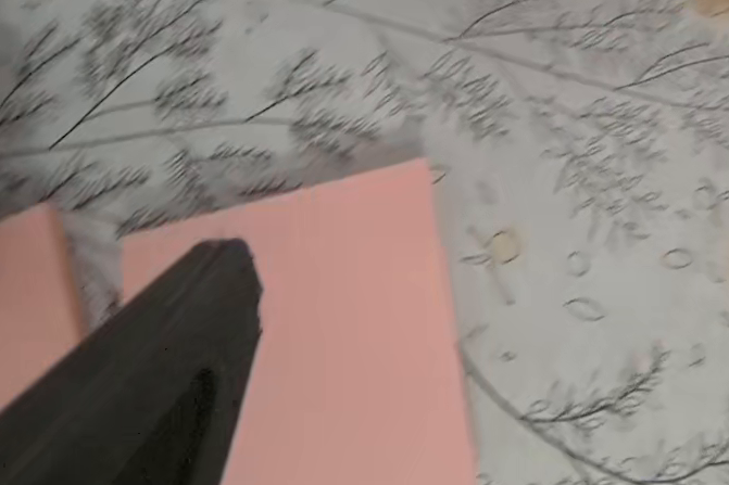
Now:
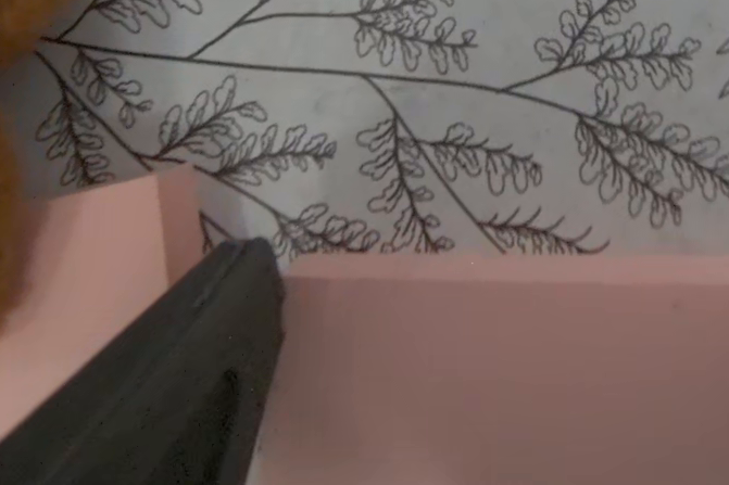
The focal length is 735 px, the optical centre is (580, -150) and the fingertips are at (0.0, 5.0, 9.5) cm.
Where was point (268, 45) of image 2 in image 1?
[102, 128]
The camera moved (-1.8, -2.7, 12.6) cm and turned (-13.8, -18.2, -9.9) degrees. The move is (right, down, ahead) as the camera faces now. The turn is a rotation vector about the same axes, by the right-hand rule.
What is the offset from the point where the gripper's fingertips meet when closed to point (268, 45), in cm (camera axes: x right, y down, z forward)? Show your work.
In image 1: (102, 128)
Lens distortion: small, but non-square pixels can throw off triangulation
Estimated depth: about 11.1 cm
Right of the camera = (x - centre x) * depth / focal length = (268 - 580) * 11.1 / 735 = -4.7 cm
Down from the camera = (y - centre y) * depth / focal length = (45 - (-150)) * 11.1 / 735 = 2.9 cm
Offset = (right, down, depth) - fingertips = (-4.7, 2.9, 11.1) - (0.0, 5.0, 9.5) = (-4.7, -2.1, 1.6) cm
Is that point where the fingertips would close? no
